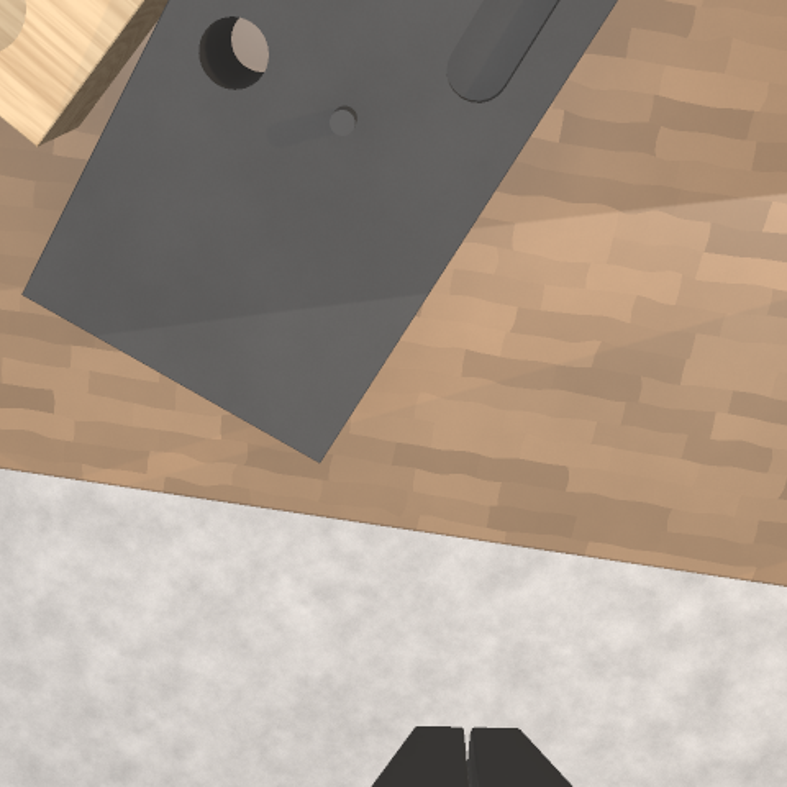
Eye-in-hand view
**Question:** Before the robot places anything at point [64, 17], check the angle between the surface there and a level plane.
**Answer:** Around 0 degrees

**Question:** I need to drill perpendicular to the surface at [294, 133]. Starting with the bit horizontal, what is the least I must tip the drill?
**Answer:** Around 90 degrees

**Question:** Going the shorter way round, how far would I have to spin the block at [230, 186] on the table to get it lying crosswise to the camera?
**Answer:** Around 59 degrees

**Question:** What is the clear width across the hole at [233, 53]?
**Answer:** Around 2.2 cm

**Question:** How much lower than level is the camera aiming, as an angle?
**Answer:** Around 69 degrees

